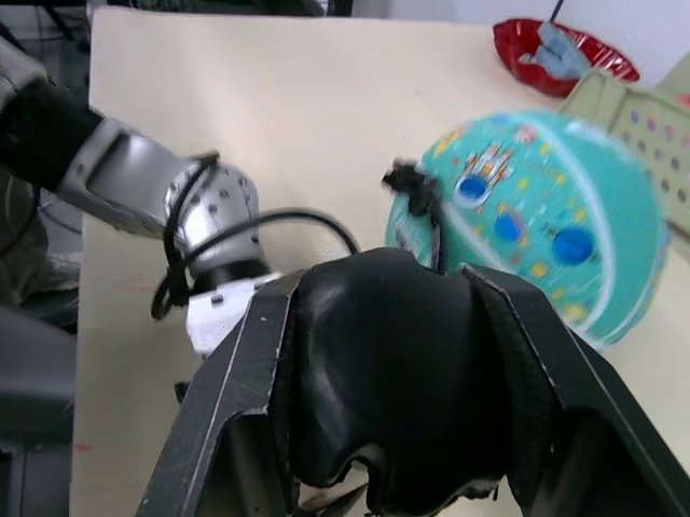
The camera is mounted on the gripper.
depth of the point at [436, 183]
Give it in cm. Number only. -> 23.5
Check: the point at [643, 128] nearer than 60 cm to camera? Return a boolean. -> true
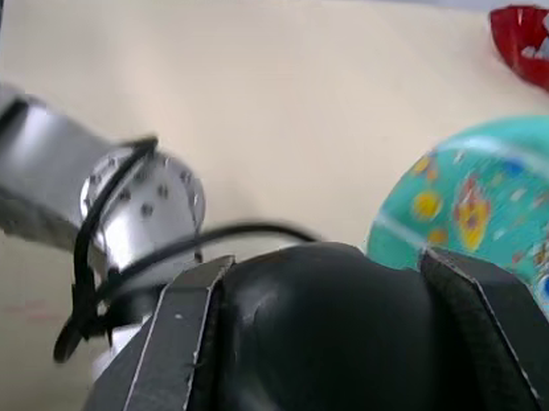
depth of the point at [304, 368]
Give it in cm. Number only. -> 6.6
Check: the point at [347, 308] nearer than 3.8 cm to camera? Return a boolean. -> false
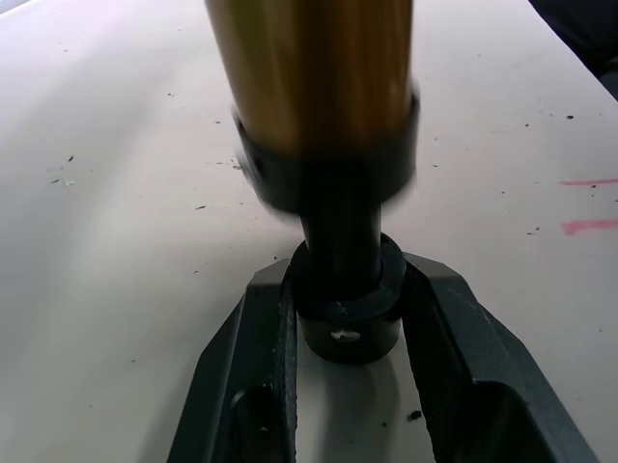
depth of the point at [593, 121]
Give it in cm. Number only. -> 14.8
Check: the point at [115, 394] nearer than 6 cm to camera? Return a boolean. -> false
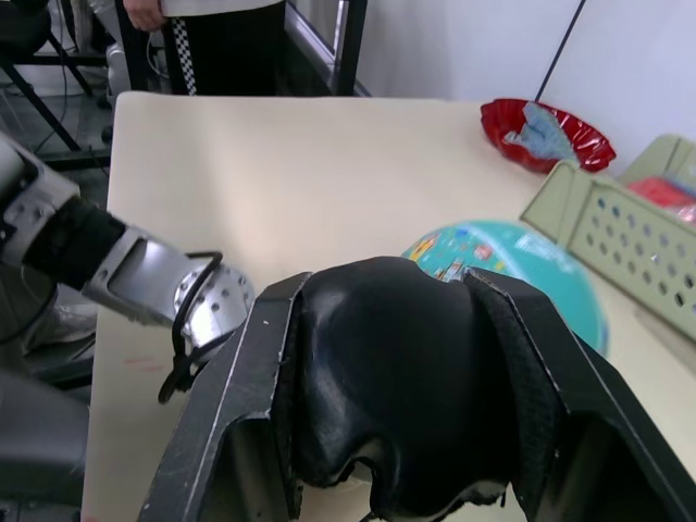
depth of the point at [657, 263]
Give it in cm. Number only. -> 43.9
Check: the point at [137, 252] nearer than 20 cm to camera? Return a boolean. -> false
